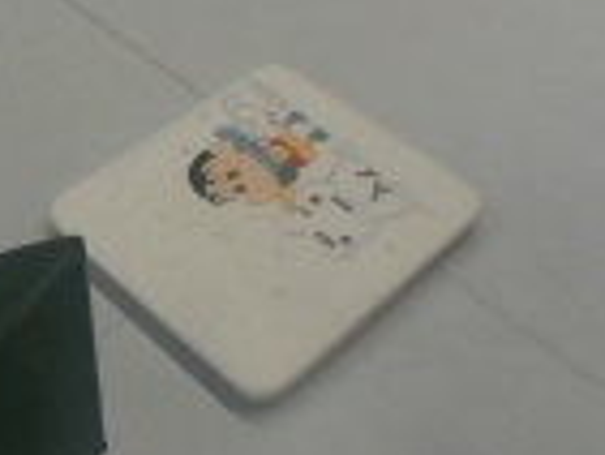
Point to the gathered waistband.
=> no gathered waistband in this image
